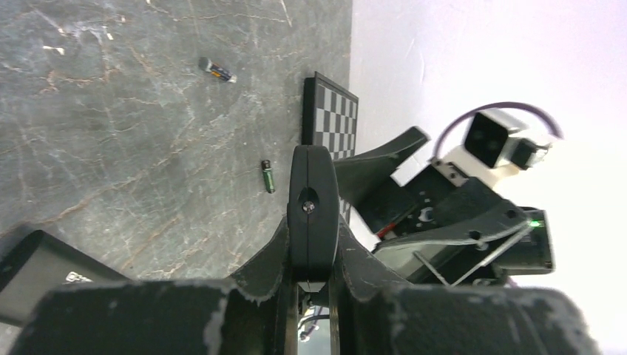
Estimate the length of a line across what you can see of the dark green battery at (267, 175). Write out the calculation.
True size ≈ 4.3 cm
Opposite edges: (264, 159), (271, 193)
Size in pixels = √((271 - 264)² + (193 - 159)²) = 35 px
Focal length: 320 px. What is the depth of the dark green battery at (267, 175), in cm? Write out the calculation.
Depth = focal length · true size / size in pixels = 320 · 4.3 / 35 = 39.3 cm
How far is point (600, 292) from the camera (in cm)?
70.9
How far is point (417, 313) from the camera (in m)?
0.03
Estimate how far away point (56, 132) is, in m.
0.16
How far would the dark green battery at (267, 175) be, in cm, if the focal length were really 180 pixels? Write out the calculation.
Depth = focal length · true size / size in pixels = 180 · 4.3 / 35 = 22.1 cm
